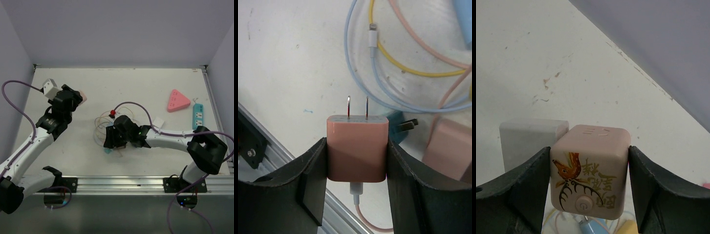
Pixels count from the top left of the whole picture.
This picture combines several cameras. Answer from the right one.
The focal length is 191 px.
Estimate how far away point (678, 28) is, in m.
0.47
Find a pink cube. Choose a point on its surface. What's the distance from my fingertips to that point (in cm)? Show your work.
Where the fingertips would meet: pixel (591, 150), depth ≈ 14.8 cm
Pink cube: pixel (589, 170), depth ≈ 13.0 cm
Forward = object depth - fingertip depth = 13.0 - 14.8 = -1.8 cm
Right of the fingertips ≈ 0.0 cm
Down from the fingertips ≈ 1.1 cm
Total distance = √(forward² + right² + down²) = √((-1.8)² + 0.0² + 1.1²) = 2.1 cm
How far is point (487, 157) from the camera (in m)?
0.30
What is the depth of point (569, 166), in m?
0.13
